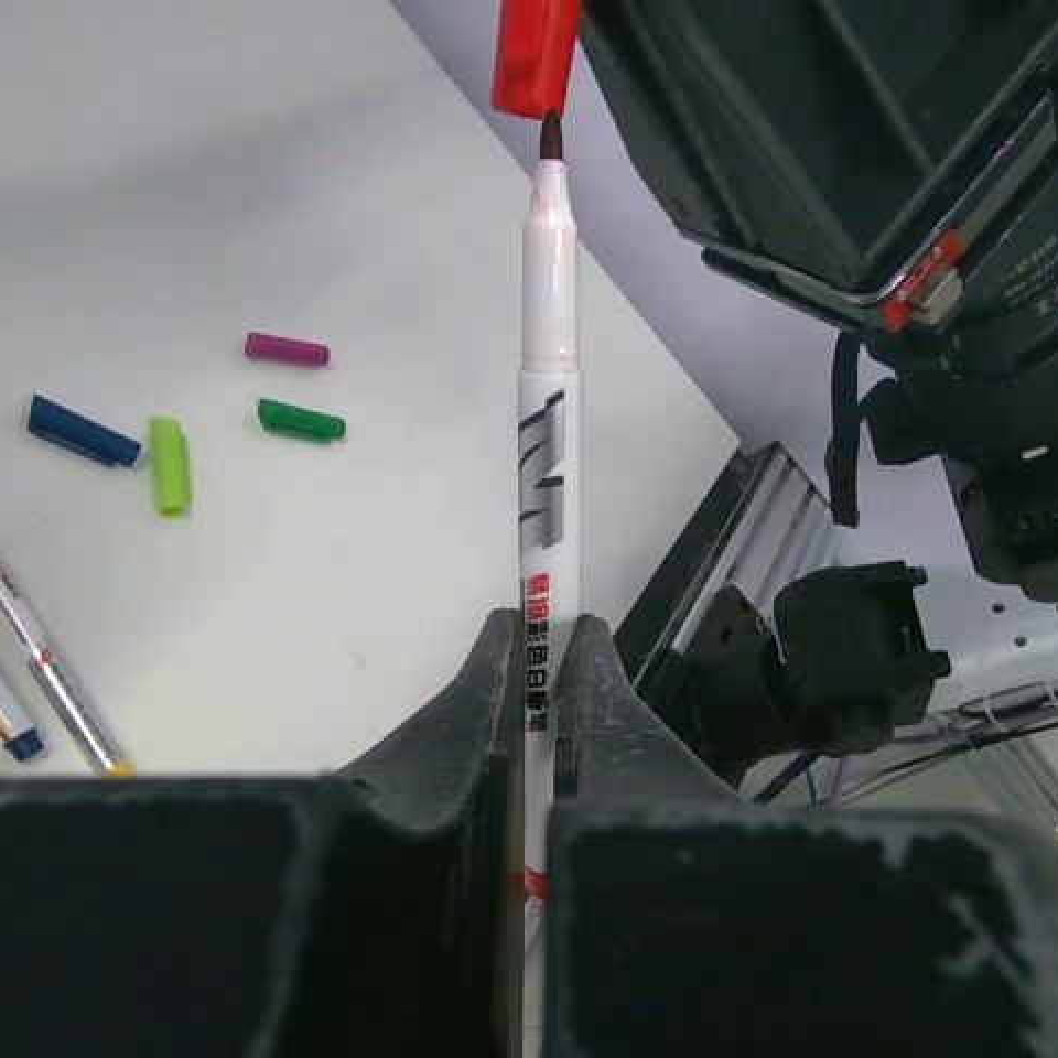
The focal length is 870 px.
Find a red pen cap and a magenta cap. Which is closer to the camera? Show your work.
Red pen cap: at (523, 76), depth ~ 12.1 cm
Magenta cap: at (265, 347), depth ~ 41.3 cm
Comparison: 12.1 < 41.3
Closer: red pen cap
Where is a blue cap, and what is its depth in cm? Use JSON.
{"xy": [54, 424], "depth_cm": 33.0}
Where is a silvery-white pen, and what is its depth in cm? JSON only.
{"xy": [49, 671], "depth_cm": 29.4}
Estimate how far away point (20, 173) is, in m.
0.37
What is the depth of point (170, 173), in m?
0.43
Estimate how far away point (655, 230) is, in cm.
67.5
